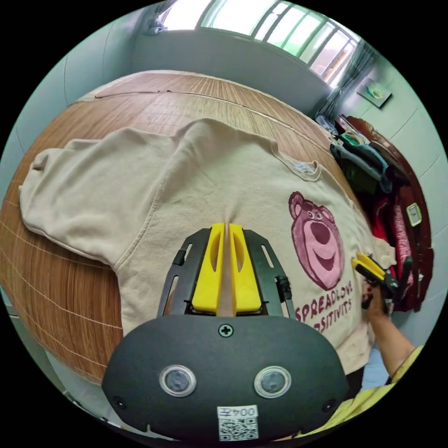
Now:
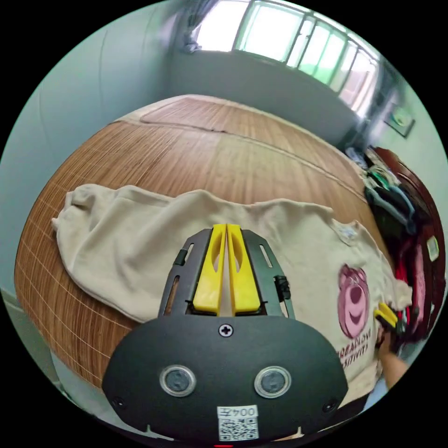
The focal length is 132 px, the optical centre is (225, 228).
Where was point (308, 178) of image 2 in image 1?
[255, 121]
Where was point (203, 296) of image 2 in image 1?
moved
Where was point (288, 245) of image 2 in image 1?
[212, 162]
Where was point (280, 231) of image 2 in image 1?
[200, 147]
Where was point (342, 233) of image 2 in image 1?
[294, 167]
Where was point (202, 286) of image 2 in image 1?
moved
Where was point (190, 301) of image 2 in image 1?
on the gripper
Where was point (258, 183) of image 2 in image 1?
[190, 120]
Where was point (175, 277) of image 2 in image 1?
on the gripper
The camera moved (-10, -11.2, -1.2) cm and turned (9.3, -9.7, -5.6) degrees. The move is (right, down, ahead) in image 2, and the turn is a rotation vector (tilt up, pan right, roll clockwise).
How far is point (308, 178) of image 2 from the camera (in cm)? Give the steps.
In image 1: (255, 121)
Lens distortion: too large to triangulate
Depth by eye ≈ 40.4 cm
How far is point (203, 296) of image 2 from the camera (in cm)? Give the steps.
In image 1: it moved, so can't triangulate
Depth by eye ≈ 6.6 cm
